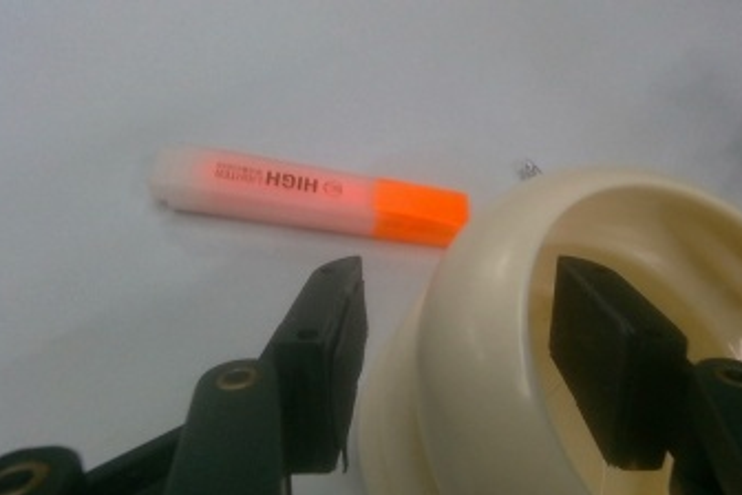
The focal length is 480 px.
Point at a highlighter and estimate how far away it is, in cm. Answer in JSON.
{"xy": [310, 197], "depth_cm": 18.1}
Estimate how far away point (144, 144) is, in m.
0.186
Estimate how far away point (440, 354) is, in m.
0.087
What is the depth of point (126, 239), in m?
0.167
